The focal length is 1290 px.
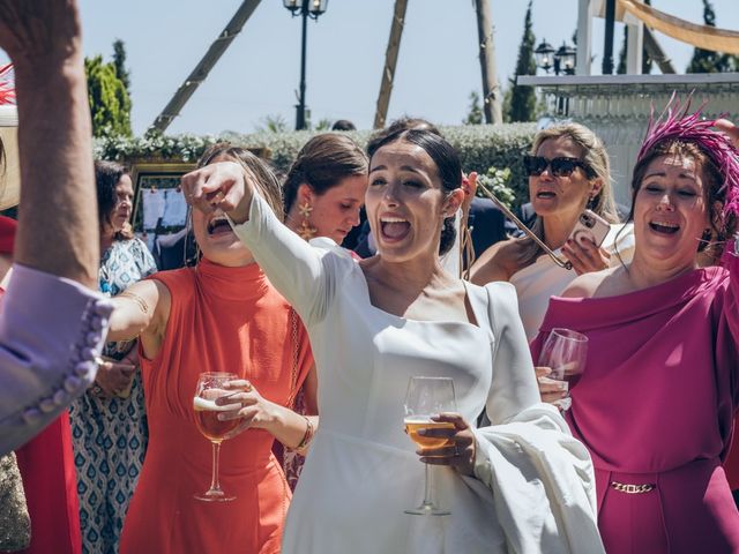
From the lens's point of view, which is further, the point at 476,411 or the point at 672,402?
the point at 672,402

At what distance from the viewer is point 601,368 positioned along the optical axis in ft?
14.3

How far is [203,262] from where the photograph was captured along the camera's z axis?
13.9 feet

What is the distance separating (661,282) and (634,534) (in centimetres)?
89

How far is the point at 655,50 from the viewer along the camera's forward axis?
21.9m

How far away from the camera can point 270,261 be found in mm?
3248

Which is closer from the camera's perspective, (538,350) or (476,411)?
(476,411)

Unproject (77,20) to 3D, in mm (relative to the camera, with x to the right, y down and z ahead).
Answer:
(-377, -332, 1668)

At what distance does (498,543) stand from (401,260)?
2.65 feet

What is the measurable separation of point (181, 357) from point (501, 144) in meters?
12.9

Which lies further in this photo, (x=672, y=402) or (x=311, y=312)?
(x=672, y=402)

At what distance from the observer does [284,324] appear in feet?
14.0

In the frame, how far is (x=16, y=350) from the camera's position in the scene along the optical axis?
5.24 feet

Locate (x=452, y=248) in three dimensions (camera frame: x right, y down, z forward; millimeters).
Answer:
(276, -95, 4320)

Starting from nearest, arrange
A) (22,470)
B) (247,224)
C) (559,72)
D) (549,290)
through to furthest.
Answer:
1. (247,224)
2. (22,470)
3. (549,290)
4. (559,72)

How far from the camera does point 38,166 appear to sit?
5.34 ft

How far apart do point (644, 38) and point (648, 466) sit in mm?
18902

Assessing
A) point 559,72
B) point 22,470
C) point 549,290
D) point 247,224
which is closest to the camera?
point 247,224

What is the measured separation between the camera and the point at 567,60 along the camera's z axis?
24312mm

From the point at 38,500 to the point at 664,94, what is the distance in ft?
39.3

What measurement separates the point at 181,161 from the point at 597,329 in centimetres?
922

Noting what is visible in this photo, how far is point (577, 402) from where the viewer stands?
4387 millimetres

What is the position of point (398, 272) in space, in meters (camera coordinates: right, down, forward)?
(0.08, -0.01, 3.64)
